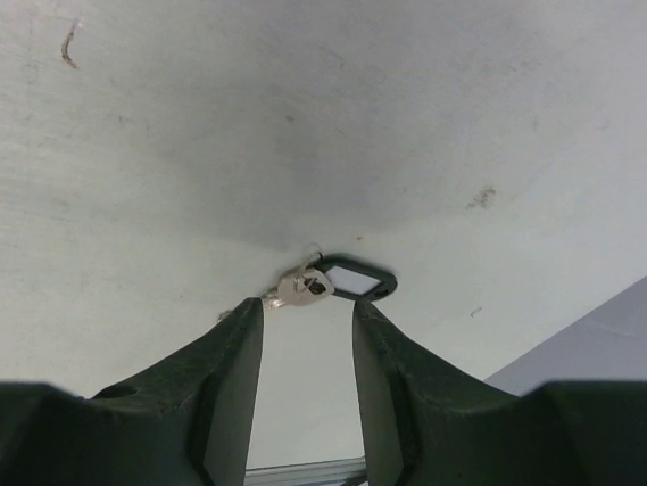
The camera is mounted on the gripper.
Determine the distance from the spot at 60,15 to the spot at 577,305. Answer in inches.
12.3
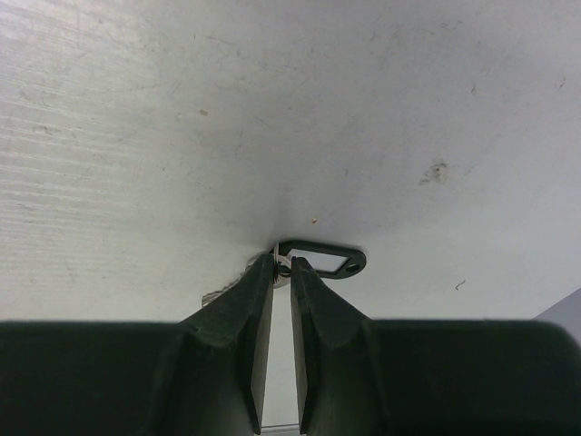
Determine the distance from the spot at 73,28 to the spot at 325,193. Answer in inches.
3.6
